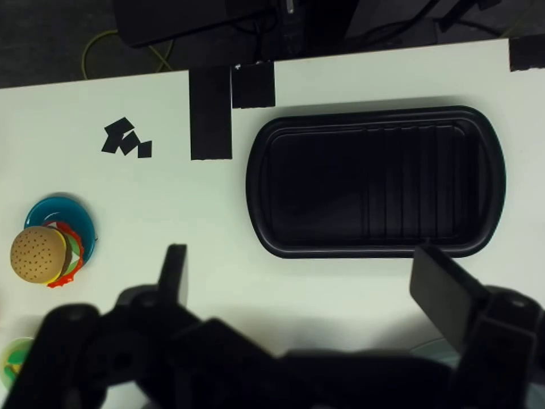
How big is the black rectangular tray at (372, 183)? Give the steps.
True size ~ 25.1 cm
Edge pixels: (246, 182), (505, 181)
Size in pixels = sqrt((505 - 246)**2 + (182 - 181)**2) = 259 px
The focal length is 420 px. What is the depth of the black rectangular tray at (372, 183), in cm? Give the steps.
Depth = focal length * true size / size in pixels = 420 * 25.1 / 259 = 40.7 cm
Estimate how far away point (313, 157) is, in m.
0.459
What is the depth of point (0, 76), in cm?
138.0
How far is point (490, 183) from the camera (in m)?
0.408
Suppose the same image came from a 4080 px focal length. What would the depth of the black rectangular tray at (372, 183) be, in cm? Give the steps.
Depth = focal length * true size / size in pixels = 4080 * 25.1 / 259 = 395.4 cm
